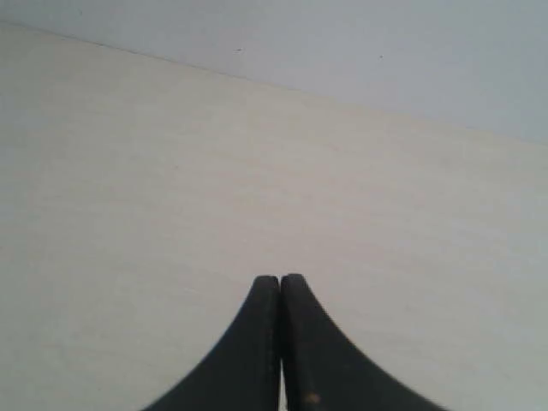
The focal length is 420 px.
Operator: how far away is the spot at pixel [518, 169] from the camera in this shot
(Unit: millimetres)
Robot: 583 millimetres
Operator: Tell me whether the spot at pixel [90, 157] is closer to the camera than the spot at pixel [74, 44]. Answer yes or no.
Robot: yes
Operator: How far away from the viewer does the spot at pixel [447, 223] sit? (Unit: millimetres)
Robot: 452 millimetres
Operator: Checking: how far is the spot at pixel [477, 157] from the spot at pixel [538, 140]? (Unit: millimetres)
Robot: 140 millimetres
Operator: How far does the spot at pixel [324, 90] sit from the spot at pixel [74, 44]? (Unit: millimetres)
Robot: 382 millimetres
